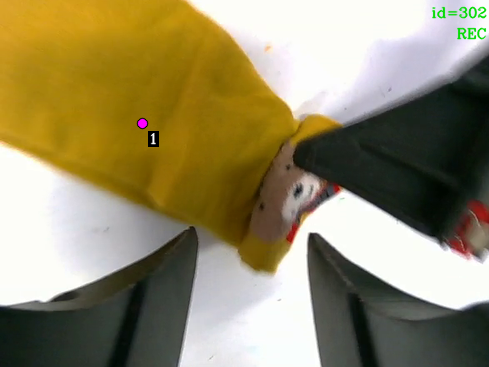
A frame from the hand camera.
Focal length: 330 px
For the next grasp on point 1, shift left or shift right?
Left
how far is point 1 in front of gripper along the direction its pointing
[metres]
0.034m
